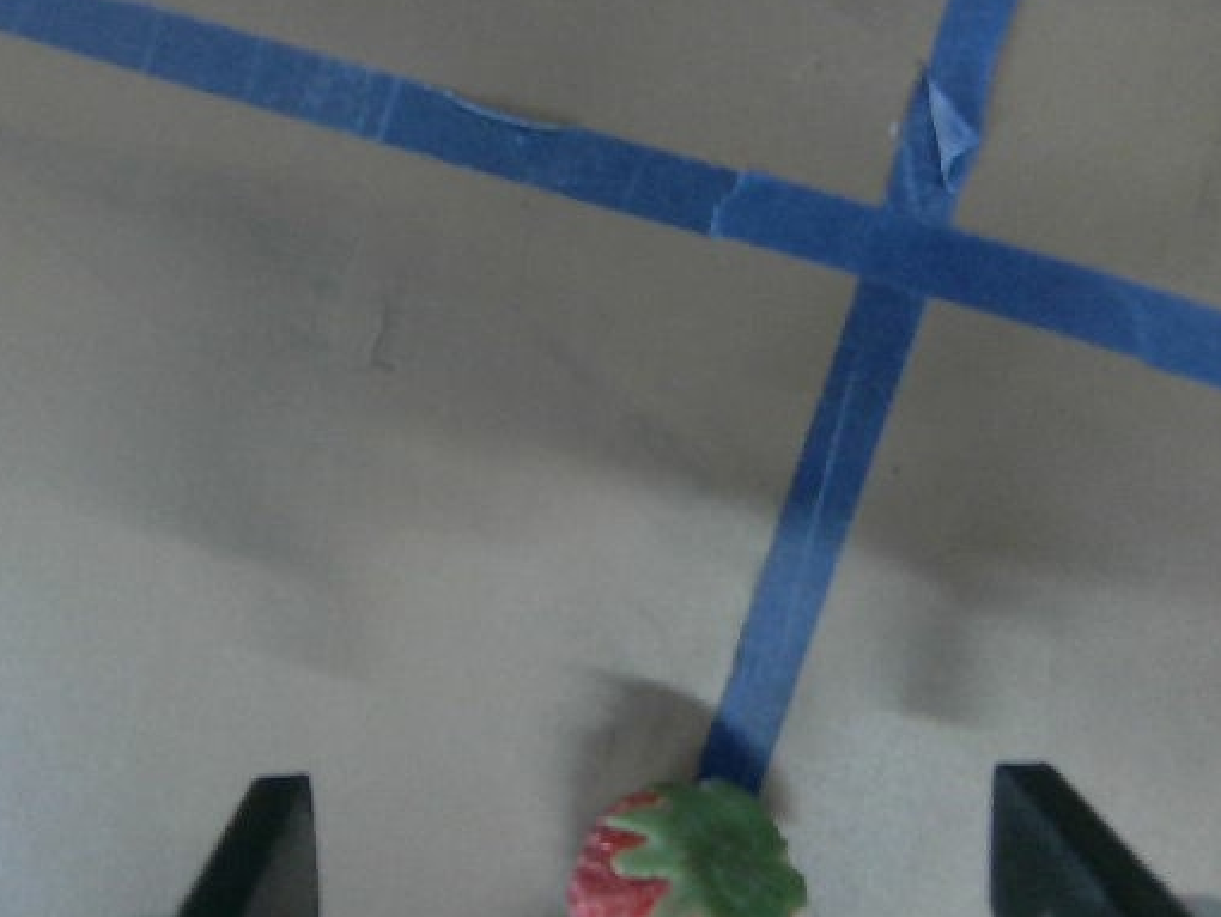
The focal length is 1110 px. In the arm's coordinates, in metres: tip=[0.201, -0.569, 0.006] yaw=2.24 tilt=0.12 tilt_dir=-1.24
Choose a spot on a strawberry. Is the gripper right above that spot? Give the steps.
Strawberry: at (683, 879)
Going straight down, the gripper lands at: (645, 794)
Offset right in the picture ≈ 0.005 m
Offset up in the picture ≈ -0.004 m
Picture right, in the arm's axes = (cos(yaw), sin(yaw)) = (cos(2.24), sin(2.24)) = (-0.620, 0.784)
Picture up, in the arm's axes = (-sin(yaw), cos(yaw)) = (-0.784, -0.620)
Move = offset right × picture right + offset up × picture up = 0.005 × (-0.620, 0.784) + (-0.004) × (-0.784, -0.620) = (0.000, 0.006) m
Target = tip + move = (0.201, -0.569) + (0.000, 0.006) = (0.201, -0.563) m
Distance to move = √(0.000² + 0.006²) = 0.006 m
Lined up (within 0.02 m)? 0.006 < 0.02, so yes
